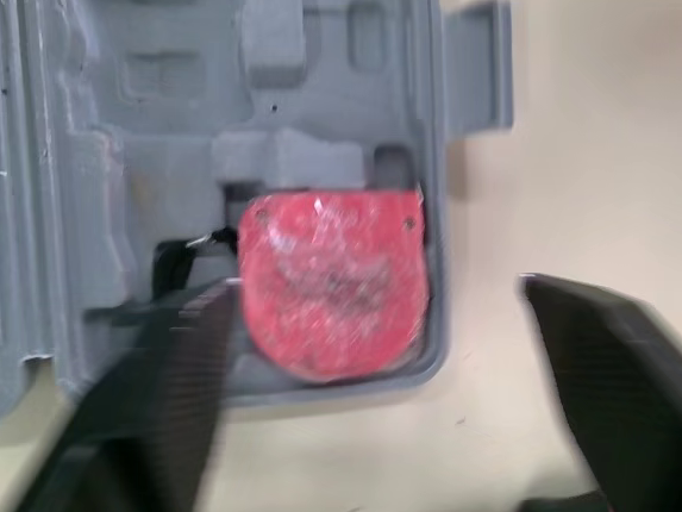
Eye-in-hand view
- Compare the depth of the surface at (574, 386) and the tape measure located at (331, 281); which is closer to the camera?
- The surface at (574, 386).
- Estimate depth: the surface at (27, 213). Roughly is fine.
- 5 inches.
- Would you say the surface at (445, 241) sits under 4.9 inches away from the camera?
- No.
